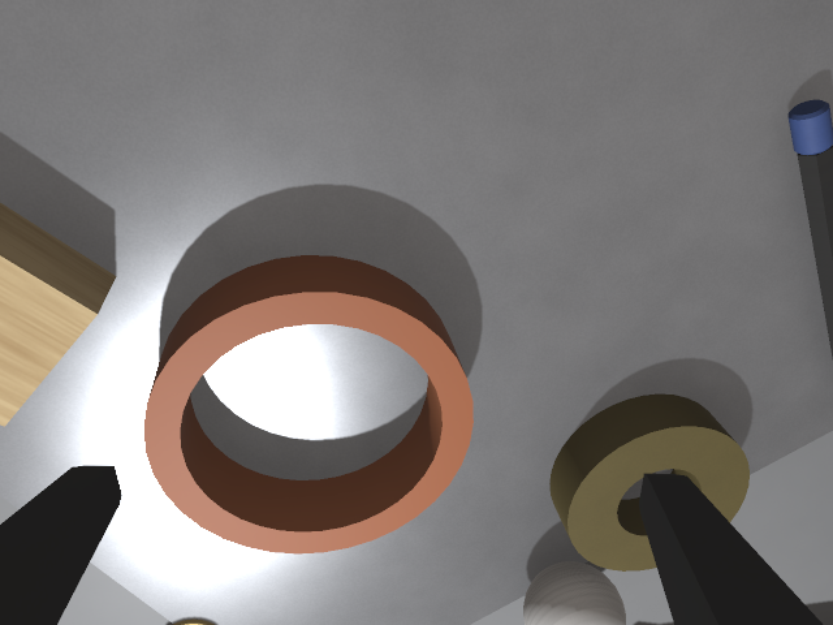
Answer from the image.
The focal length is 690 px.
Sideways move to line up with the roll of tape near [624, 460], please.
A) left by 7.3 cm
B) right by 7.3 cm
B
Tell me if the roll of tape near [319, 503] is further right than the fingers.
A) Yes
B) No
B
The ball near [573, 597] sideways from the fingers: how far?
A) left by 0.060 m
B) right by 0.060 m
B
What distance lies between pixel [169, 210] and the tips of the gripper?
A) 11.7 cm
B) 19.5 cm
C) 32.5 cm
A
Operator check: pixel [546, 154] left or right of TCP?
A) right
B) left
A
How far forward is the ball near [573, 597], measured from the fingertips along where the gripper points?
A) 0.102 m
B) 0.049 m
A
